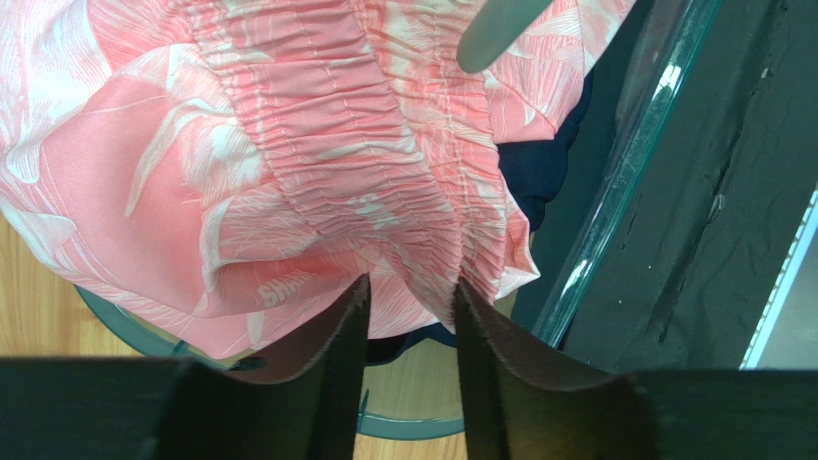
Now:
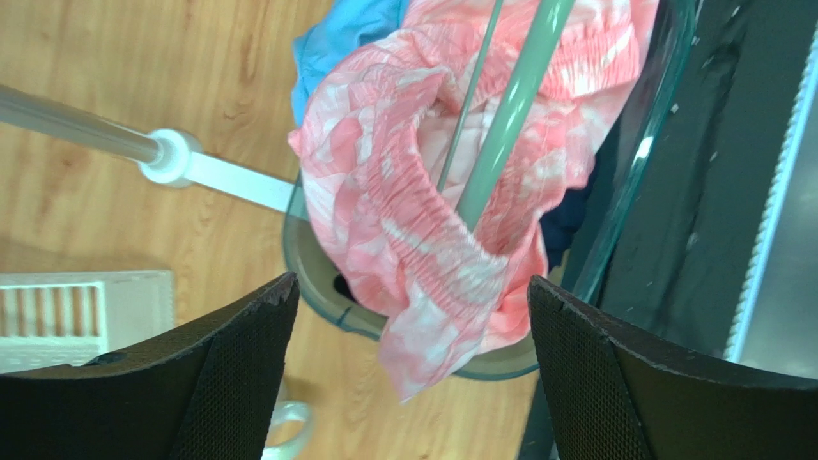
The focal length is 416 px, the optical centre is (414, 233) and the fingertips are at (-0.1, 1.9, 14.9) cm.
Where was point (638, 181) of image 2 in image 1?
[664, 120]
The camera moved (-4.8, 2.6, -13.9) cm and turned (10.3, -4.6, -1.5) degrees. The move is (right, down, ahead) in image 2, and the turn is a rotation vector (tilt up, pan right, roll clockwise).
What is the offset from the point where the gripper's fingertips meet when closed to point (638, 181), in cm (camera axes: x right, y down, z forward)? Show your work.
Same point in image 1: (664, 120)
Lens distortion: small
Without the rotation = (664, 120) rotated by (-10.3, 4.6, 1.5) degrees = (705, 201)
Parallax in x = 705 - 638 = 67 px
Pixels from centre = 705 - 414 = 291 px
Depth = (focal length × move right - pixels from centre × move ahead) / parallax = (416 × (-4.8) - 291 × (-13.9)) / 67 = (-1996.8 - (-4044.9)) / 67 = 2048.1 / 67 = 30.6 cm
Right of the camera = (x - centre x) × depth / focal length = (638 - 414) × 30.6 / 416 = 16.5 cm
Down from the camera = (y - centre y) × depth / focal length = (181 - 233) × 30.6 / 416 = -3.8 cm
From the fingertips = (right, down, depth) - fingertips = (16.5, -3.8, 30.6) - (-0.1, 1.9, 14.9) = (16.6, -5.7, 15.7) cm
Between the fingers? no
